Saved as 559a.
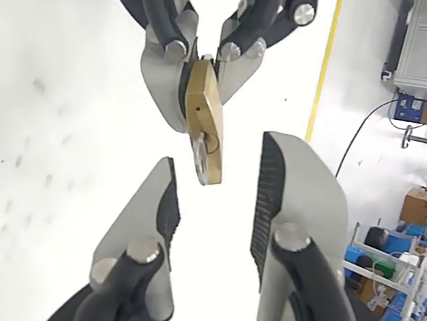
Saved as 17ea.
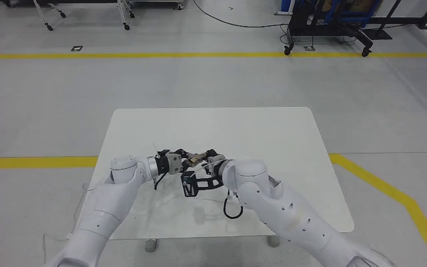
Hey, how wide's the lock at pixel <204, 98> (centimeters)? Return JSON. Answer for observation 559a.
{"value_cm": 1.5}
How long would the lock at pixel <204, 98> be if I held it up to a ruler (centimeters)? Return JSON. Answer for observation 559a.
{"value_cm": 5.3}
